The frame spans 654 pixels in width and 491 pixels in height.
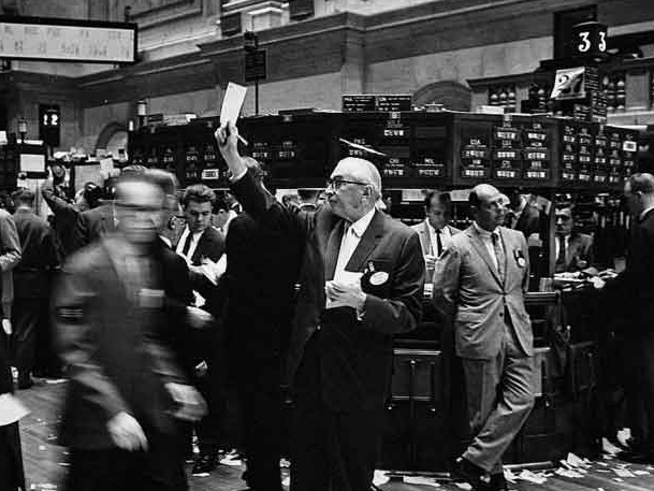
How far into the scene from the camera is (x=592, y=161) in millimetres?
8737

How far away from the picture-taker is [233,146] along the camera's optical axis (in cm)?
381

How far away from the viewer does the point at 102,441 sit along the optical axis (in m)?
2.69

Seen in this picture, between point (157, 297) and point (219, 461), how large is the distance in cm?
314

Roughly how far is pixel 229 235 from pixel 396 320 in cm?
149

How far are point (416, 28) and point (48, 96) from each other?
506 inches

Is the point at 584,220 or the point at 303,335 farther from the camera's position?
the point at 584,220

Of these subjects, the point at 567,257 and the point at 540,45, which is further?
the point at 540,45

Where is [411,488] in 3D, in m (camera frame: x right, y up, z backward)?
(0.55, -1.57, -5.35)

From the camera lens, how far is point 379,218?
3.95 meters

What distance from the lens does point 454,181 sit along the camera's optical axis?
819cm

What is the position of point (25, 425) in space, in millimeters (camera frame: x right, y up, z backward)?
(-2427, -1451, -6557)

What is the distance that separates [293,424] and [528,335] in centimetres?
208

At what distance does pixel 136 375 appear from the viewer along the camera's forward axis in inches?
108

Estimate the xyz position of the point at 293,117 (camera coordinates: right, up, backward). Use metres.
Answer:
(-0.35, 1.34, -8.61)

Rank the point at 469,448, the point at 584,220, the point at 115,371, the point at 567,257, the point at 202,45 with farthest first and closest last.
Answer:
1. the point at 202,45
2. the point at 584,220
3. the point at 567,257
4. the point at 469,448
5. the point at 115,371

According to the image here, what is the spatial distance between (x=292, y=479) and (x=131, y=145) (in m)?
7.69

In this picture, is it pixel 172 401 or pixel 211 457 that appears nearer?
pixel 172 401

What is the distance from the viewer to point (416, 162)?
8170mm

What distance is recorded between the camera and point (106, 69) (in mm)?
22028

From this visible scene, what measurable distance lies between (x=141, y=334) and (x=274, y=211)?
1.45 m

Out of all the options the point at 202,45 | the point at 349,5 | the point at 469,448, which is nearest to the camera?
the point at 469,448

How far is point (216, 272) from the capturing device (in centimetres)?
507
